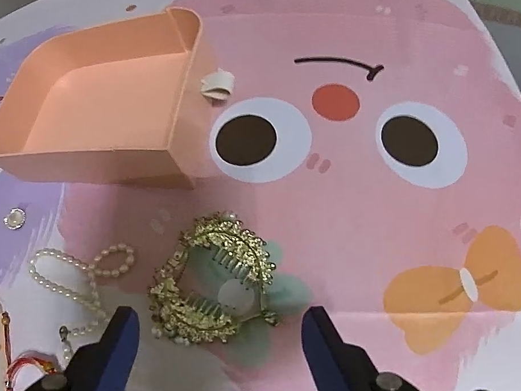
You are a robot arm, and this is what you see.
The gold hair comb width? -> 6.9 cm
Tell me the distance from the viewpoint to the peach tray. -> 26.8 cm
